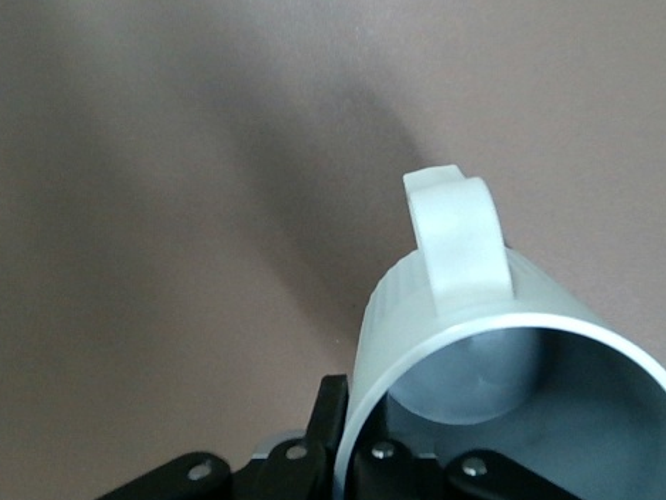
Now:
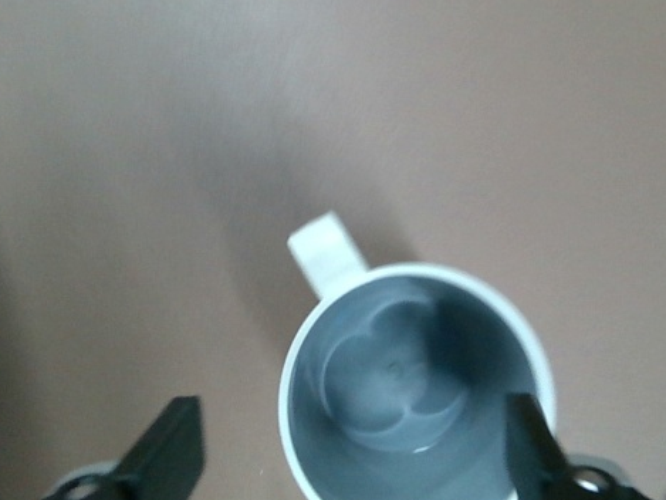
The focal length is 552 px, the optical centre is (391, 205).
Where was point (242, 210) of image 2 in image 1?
[287, 69]
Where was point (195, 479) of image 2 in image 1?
on the gripper
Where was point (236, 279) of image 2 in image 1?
[290, 143]
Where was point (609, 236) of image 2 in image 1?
out of view
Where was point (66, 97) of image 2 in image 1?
out of view
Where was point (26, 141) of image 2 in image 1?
[56, 23]
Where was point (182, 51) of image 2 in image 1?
out of view
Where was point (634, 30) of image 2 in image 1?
out of view
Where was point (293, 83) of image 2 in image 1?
out of view
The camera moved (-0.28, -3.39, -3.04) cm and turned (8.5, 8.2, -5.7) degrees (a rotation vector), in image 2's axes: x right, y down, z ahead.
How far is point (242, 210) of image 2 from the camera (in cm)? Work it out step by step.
Same point in image 1: (287, 69)
Lens distortion: small
Without the rotation = (287, 69) rotated by (-8.5, -8.2, 5.7) degrees = (217, 136)
Disparity in y = 136 - 210 = -74 px
Pixels from centre = 136 - 205 = -69 px
Depth = (focal length * move down - pixels from centre * move ahead) / disparity = (552 * (-3.39) - (-69) * (-3.04)) / (-74) = (-1871.28 - 209.76) / (-74) = -2081.04 / (-74) = 28.1 cm
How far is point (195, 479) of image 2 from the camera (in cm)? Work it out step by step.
Same point in image 1: it moves with the camera, so can't triangulate
Estimated depth: about 14.5 cm
